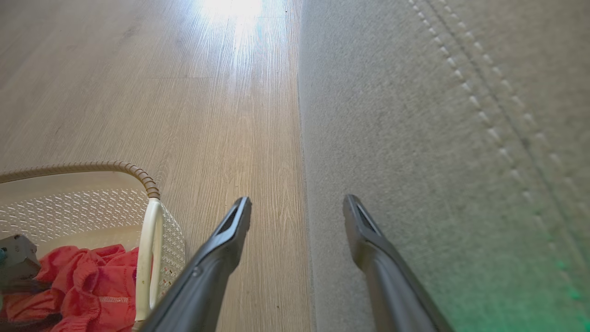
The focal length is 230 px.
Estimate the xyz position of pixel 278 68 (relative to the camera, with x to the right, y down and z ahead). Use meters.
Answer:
(-0.042, -0.249, 0.582)

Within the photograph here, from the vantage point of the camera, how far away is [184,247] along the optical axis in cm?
34.8

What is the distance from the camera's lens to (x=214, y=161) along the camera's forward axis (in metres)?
0.441

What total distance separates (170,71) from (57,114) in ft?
0.905

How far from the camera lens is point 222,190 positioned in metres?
0.410

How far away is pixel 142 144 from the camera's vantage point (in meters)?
0.460

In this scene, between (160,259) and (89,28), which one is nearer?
(160,259)

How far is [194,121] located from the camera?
49.1cm

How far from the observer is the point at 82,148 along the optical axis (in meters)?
0.457

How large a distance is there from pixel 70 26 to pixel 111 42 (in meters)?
0.237

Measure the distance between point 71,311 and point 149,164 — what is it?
25.9 cm

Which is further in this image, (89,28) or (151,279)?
(89,28)

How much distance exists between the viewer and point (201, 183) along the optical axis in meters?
0.417

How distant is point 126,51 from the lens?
627mm

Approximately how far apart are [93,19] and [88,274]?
0.896 m

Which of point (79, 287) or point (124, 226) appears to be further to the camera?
point (124, 226)

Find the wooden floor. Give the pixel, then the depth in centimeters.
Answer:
(221, 115), 49.8 centimeters

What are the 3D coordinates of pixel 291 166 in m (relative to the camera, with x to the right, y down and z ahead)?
(-0.007, 0.002, 0.435)

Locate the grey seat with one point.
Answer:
(414, 138)
